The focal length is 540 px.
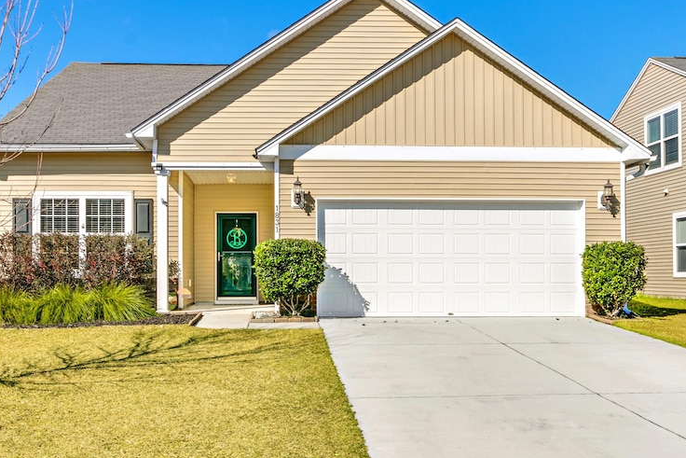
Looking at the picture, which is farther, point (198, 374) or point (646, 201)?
point (646, 201)

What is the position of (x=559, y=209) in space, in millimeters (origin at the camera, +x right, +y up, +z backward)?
(4012, 345, -10462)

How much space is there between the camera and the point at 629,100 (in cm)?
1859

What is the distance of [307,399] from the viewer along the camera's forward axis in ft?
15.2

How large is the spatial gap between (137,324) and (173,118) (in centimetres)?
414

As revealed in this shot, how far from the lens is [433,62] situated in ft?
33.2

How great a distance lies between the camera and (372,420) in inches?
166

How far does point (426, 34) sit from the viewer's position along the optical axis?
12.3 metres

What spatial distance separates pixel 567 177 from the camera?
10.4m

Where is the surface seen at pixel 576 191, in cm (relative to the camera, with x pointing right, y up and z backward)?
(428, 67, -1039)

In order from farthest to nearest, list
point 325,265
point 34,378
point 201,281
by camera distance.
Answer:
point 201,281
point 325,265
point 34,378

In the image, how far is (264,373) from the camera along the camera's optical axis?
218 inches

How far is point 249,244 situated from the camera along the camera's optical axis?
40.8 ft

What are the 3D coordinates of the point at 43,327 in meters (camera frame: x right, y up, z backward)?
(-4.84, -1.59, -8.35)

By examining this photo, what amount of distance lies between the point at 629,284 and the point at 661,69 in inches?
408

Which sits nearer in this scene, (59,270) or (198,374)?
(198,374)

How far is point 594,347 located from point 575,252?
3.40 m

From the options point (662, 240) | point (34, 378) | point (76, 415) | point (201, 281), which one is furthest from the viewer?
point (662, 240)

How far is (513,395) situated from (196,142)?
7907mm

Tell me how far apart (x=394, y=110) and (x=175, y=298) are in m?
5.70

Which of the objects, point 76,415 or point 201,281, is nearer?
point 76,415

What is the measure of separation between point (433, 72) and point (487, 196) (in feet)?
8.04

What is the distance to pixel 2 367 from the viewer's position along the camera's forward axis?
5644 mm
